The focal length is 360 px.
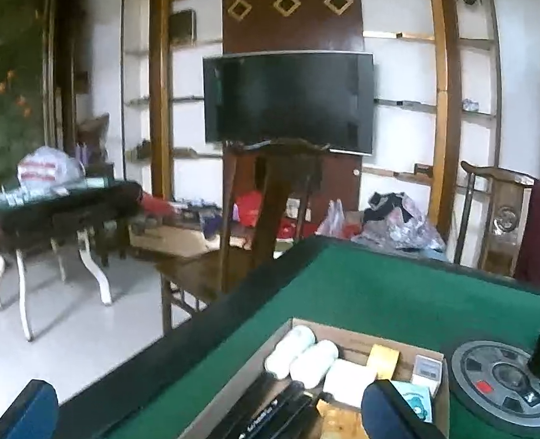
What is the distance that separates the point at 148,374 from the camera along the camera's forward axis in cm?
33.6

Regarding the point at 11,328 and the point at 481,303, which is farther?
the point at 11,328

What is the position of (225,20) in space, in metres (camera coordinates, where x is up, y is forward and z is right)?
(1.517, 2.440, -0.267)

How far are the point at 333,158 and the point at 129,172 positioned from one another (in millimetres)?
1672

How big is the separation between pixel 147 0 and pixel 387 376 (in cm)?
322.0

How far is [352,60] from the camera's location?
207.8 centimetres

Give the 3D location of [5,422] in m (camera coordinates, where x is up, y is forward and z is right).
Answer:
(-0.047, 0.059, -0.062)

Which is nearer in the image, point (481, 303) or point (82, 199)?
point (481, 303)

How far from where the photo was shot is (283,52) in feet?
7.330

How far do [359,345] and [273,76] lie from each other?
7.190 ft

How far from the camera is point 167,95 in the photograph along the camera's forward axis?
2.683 meters

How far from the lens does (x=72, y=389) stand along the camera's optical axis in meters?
1.158

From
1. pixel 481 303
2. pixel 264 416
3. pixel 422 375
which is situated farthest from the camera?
pixel 481 303

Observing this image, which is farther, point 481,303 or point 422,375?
point 481,303

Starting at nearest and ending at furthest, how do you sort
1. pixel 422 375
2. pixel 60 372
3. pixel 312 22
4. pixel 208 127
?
pixel 422 375, pixel 60 372, pixel 312 22, pixel 208 127

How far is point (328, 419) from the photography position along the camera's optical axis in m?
0.261

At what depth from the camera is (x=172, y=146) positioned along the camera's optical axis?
2.798m

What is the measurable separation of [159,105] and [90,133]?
2.514 feet

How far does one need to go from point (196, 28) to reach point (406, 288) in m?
2.624

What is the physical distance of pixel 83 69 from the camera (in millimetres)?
2858

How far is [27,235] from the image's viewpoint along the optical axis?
1210 millimetres

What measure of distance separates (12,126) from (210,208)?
1736 millimetres

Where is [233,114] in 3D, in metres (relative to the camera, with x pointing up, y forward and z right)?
(0.735, 2.445, -0.233)
